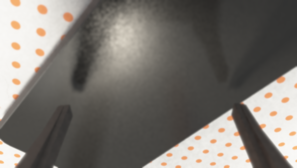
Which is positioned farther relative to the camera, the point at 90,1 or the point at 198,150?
the point at 198,150

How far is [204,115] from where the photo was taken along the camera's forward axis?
0.099 metres

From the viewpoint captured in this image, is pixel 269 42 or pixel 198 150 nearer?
pixel 269 42

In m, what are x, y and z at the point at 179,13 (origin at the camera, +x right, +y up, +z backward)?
(0.010, 0.022, -0.073)

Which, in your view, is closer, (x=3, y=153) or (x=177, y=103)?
(x=177, y=103)

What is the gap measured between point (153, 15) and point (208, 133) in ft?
0.230

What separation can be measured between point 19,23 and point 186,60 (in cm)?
6.1

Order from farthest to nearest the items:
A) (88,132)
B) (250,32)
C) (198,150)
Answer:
1. (198,150)
2. (88,132)
3. (250,32)

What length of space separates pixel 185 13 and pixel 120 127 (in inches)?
2.21

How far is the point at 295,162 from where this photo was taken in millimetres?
132

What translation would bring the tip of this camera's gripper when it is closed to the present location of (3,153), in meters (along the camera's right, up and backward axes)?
(-0.079, -0.029, -0.043)

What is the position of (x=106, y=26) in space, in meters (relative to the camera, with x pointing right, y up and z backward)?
(-0.013, 0.018, -0.076)

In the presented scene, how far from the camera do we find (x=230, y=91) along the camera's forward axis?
91 millimetres

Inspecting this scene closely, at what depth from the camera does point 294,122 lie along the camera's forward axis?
11.4cm

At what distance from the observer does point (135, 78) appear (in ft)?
0.288

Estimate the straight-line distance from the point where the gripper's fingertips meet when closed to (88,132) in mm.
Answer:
37

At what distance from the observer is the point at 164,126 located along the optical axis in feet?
0.339

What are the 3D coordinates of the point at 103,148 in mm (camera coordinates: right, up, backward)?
(-22, -31, -112)

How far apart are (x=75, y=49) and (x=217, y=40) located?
4.8 cm

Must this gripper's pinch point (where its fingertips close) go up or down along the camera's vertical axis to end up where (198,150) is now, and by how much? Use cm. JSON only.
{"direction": "down", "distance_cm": 2.7}

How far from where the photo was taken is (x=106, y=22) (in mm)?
75

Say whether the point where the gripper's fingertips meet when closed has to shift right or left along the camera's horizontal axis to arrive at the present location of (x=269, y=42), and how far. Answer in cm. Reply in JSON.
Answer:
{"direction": "right", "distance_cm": 3.9}

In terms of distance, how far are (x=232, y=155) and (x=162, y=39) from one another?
0.085 meters

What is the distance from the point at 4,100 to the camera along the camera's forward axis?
10.5 centimetres

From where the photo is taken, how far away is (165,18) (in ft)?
0.244

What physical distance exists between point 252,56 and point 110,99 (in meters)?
0.055

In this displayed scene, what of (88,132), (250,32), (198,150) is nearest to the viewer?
(250,32)
